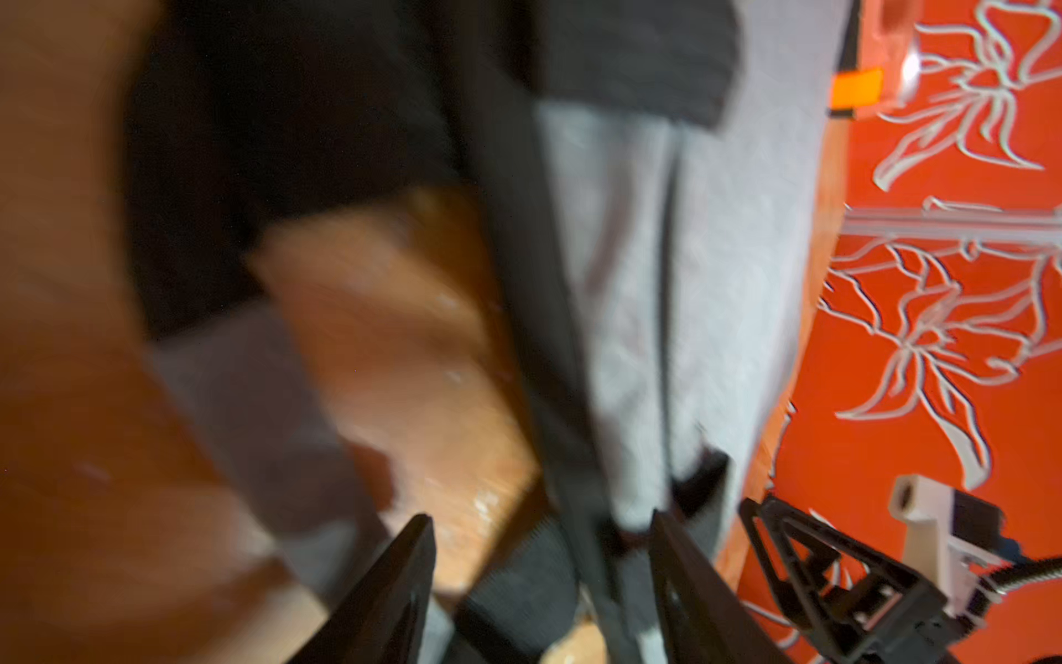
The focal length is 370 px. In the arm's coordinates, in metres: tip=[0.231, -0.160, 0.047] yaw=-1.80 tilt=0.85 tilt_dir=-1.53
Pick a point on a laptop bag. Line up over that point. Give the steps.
Laptop bag: pixel (742, 299)
Where the gripper would land: (458, 477)
Gap right in the image: about 0.102 m
Gap up in the image: about 0.044 m
Image right, in the arm's axes = (cos(yaw), sin(yaw)) = (cos(-1.80), sin(-1.80)) = (-0.227, -0.974)
Image up, in the arm's axes = (-sin(yaw), cos(yaw)) = (0.974, -0.227)
Move = gap right * image right + gap up * image up = 0.102 * (-0.227, -0.974) + 0.044 * (0.974, -0.227) = (0.020, -0.109) m
New position = tip + move = (0.231, -0.160) + (0.020, -0.109) = (0.251, -0.269) m
Length of the move = sqrt(0.020^2 + (-0.109)^2) = 0.111 m
Lined up before the move (within 0.02 m)? 0.111 >= 0.02, so no
